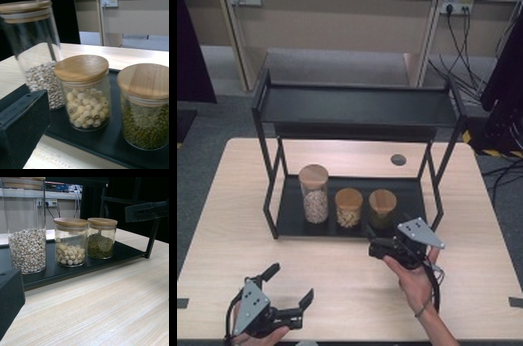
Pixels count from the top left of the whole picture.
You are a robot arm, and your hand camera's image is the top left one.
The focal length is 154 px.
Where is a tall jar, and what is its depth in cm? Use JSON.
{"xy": [33, 53], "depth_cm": 22.2}
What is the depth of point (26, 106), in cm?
7.2
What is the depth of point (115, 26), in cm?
184.2
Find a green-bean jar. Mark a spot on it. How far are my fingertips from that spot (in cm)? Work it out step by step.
Where the fingertips would meet: pixel (118, 93), depth ≈ 11.2 cm
Green-bean jar: pixel (150, 105), depth ≈ 16.2 cm
Ahead = object depth - fingertip depth = 16.2 - 11.2 = 5.0 cm
Right of the fingertips ≈ 3.8 cm
Down from the fingertips ≈ 1.6 cm
Total distance = √(ahead² + right² + down²) = √(5.0² + 3.8² + 1.6²) = 6.5 cm
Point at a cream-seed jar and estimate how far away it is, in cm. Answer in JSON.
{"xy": [84, 93], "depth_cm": 19.6}
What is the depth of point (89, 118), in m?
0.222
